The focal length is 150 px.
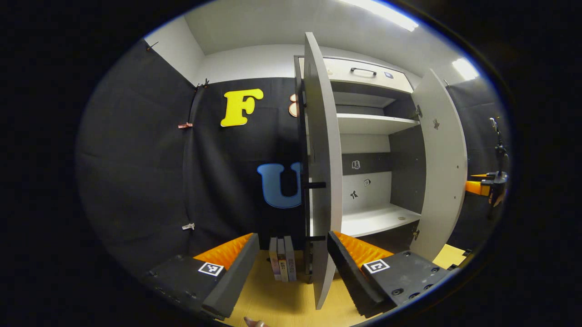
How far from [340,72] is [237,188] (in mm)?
866

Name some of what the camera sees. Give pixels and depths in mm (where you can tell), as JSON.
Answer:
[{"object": "cabinet", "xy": [368, 72], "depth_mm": 416}, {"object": "wooden table", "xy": [273, 304]}]

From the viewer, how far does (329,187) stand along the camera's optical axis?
175mm

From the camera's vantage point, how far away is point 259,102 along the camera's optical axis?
0.87 meters

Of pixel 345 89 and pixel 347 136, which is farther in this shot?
pixel 347 136

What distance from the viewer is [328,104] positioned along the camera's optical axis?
0.17 metres

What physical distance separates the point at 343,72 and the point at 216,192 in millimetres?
975

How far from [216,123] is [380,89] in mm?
953

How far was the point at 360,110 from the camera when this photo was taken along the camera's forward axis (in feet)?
2.23

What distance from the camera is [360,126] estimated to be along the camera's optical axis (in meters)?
0.54

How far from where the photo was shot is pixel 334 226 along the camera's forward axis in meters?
0.17

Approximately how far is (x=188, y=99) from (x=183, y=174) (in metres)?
0.61

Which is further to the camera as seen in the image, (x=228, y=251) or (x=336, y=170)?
(x=336, y=170)

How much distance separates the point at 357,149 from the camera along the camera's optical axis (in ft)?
2.26

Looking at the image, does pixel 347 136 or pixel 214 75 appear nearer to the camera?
pixel 347 136

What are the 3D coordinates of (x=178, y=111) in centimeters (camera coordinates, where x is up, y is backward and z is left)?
(40.3, -68.2, 74.0)

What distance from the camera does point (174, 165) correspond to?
69.1 cm

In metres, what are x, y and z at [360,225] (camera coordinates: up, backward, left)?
(-0.275, -0.490, -0.281)
